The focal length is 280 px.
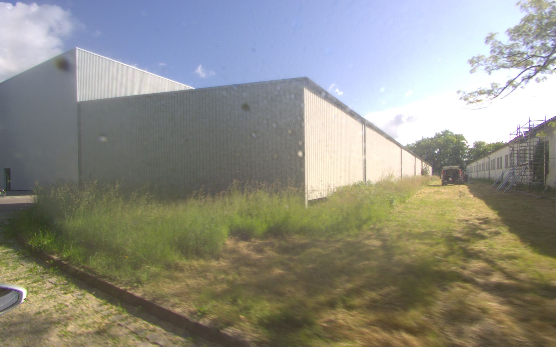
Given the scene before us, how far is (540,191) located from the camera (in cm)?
1928

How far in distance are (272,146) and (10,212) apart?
1217 centimetres

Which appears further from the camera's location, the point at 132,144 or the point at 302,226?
the point at 132,144

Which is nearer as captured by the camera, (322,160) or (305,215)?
(305,215)

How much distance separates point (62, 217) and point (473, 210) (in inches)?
507

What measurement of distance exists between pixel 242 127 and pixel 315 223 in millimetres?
5343

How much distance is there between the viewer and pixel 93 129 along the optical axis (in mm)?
15697

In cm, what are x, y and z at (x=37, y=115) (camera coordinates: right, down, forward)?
(-2893, -730, 3419)

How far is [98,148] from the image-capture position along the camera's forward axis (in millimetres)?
15477

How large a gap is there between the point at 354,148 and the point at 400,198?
130 inches

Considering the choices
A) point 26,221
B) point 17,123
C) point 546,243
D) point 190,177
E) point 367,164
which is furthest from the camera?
point 17,123

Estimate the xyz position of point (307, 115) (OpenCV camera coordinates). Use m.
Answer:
(0.95, -2.01, 9.41)

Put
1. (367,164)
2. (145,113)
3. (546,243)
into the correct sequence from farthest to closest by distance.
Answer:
(367,164) → (145,113) → (546,243)

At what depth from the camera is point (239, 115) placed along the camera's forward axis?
10637 mm

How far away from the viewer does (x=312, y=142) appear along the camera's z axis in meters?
9.70

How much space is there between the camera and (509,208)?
11070 mm

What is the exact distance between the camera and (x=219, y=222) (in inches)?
218

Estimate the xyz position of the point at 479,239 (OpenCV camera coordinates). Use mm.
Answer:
(4245, 1228, 5989)

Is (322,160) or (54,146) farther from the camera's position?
(54,146)

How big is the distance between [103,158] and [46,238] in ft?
34.0

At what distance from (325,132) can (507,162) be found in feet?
106

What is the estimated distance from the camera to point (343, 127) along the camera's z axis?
12.6m

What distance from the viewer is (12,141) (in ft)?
126
